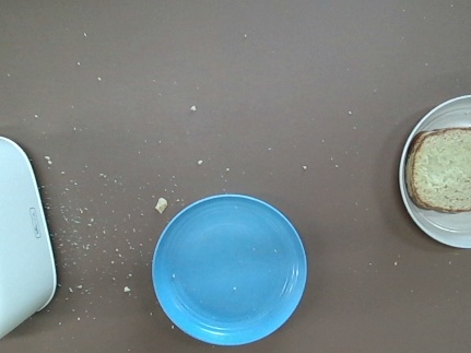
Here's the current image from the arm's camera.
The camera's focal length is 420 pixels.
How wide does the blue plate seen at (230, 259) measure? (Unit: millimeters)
I'd estimate 197 mm.
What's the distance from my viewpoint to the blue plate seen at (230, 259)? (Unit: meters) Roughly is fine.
It's 0.56 m away.
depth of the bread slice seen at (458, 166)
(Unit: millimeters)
541 mm.
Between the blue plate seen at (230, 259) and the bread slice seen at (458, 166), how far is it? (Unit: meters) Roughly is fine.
approx 0.32 m
